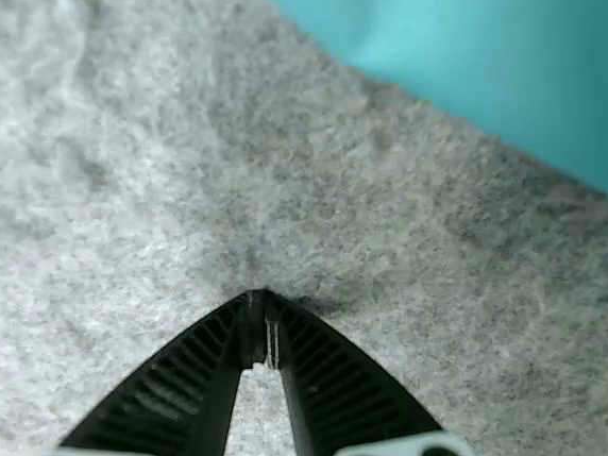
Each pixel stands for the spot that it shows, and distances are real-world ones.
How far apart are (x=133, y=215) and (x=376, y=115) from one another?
0.066 metres

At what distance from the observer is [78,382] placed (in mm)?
157

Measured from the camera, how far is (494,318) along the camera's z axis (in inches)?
5.58

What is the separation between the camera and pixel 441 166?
0.391 ft

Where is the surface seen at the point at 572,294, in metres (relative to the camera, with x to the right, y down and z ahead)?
(0.073, 0.018, 0.136)

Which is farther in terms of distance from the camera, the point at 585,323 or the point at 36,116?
the point at 585,323

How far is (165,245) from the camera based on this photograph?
0.129 meters

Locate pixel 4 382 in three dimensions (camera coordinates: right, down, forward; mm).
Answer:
(-99, 51, 156)

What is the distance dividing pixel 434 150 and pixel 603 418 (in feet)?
0.334

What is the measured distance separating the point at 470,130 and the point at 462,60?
1.6 centimetres

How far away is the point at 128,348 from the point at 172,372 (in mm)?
62

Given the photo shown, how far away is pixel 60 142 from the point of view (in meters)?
0.111

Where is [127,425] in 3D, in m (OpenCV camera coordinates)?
(-0.030, 0.033, 0.080)

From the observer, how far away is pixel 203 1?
0.321 ft

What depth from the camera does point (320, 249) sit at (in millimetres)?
132

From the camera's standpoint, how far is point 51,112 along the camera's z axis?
10.8 cm

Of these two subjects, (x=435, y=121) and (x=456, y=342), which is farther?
(x=456, y=342)

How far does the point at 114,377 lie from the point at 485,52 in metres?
0.142

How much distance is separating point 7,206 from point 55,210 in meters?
0.012

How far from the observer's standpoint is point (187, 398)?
90 mm
